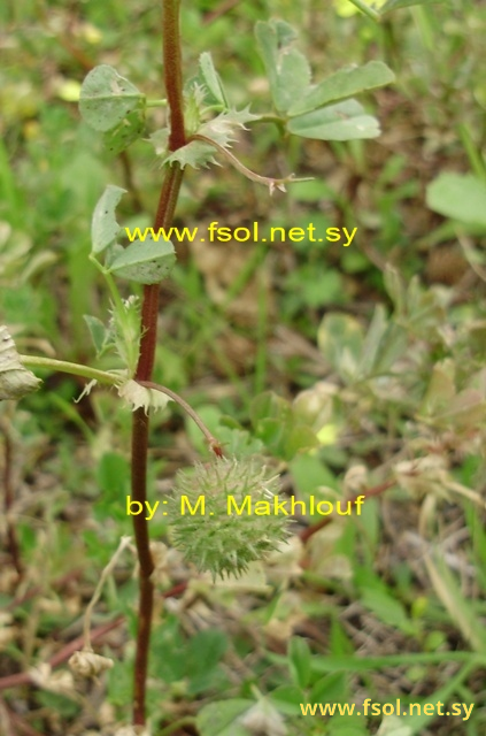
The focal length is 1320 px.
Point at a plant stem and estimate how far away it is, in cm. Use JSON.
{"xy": [71, 369], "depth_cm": 15.3}
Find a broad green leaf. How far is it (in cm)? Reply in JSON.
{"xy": [344, 86], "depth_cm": 17.0}
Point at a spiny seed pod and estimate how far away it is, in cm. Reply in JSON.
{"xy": [226, 514], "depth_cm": 15.6}
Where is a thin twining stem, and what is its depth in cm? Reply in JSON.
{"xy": [189, 411], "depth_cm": 15.6}
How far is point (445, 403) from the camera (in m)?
0.200
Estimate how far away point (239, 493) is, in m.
0.156
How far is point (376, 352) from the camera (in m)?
0.221
